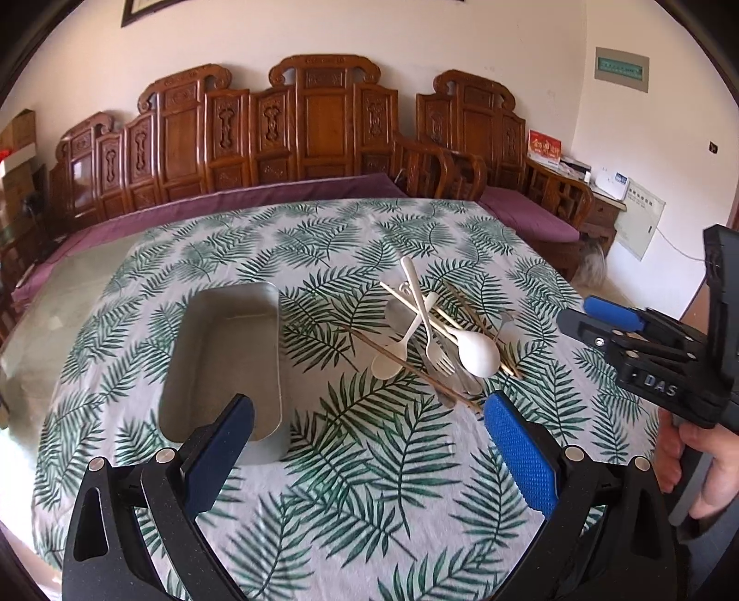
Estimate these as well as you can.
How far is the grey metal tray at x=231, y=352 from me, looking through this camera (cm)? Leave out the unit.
31.7
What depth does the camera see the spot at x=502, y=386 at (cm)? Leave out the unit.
30.6
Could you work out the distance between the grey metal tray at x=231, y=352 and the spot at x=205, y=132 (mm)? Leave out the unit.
1232
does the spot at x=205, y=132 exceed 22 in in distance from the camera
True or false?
true
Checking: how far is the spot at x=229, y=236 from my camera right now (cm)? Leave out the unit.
53.6
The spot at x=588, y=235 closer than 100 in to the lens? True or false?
true
